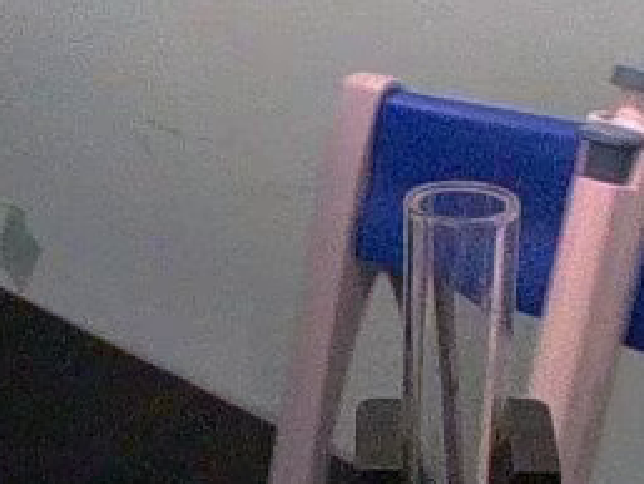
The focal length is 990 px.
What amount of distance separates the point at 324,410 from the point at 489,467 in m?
0.27

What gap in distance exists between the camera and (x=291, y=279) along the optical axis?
0.63 metres

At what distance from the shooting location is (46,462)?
2.116ft

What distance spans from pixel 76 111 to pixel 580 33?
43.1cm

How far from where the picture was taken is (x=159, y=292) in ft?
2.42

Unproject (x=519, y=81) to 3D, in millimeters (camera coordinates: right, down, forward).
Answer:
(95, -77, 465)

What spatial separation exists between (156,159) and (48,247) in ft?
0.59

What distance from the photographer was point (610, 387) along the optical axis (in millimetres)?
310

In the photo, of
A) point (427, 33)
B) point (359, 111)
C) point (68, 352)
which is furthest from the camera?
point (68, 352)

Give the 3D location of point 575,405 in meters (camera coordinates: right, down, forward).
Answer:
(0.077, 0.049, 0.303)

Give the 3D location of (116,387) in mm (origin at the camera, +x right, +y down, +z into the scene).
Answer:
(-143, 100, 728)

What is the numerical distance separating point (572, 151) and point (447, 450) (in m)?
0.21

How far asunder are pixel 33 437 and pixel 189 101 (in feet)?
0.78

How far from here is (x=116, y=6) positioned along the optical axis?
0.68 m

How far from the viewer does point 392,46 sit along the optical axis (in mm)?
515

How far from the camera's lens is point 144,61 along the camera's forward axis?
670mm

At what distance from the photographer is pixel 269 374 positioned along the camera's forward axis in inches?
26.58

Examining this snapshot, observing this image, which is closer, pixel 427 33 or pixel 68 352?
pixel 427 33

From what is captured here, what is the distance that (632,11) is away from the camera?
0.41 metres

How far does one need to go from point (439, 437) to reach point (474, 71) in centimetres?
36.1

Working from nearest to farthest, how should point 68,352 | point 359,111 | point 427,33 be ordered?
point 359,111
point 427,33
point 68,352
